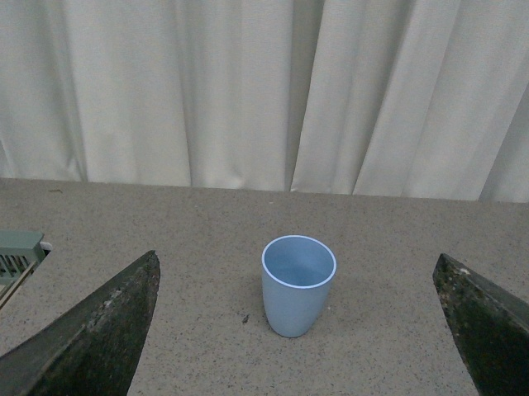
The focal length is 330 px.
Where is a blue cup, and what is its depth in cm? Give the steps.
Position in the image: (298, 263)
Edge pixels: (299, 235), (299, 335)
Size in the image = 335 - 235 = 100 px
Physical size: about 11.5 cm
Distance = focal length * physical size / size in the image = 330 * 11.5 / 100 = 38.0 cm
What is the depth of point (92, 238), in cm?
51.9
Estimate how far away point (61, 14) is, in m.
0.51
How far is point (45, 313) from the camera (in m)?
0.40
